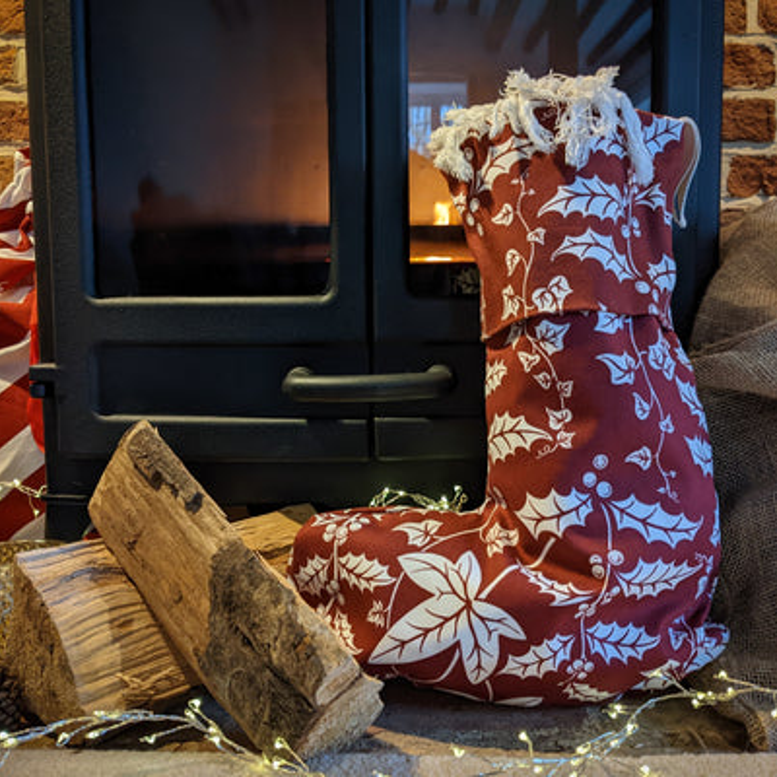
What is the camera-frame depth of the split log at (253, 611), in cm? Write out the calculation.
Edge pixels: (110, 459), (357, 740)
Physical size across the line of sight: about 31.4 cm
Apparent size = sqrt((357 - 110)^2 + (740 - 459)^2) = 374 px
Focal length: about 840 px
Distance = focal length * physical size / apparent size = 840 * 31.4 / 374 = 70.5 cm
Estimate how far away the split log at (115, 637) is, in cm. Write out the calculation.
Edge pixels: (27, 705), (311, 509)
Physical size across the line of sight: about 31.3 cm
Apparent size = sqrt((311 - 27)^2 + (705 - 509)^2) = 345 px
Distance = focal length * physical size / apparent size = 840 * 31.3 / 345 = 76.2 cm
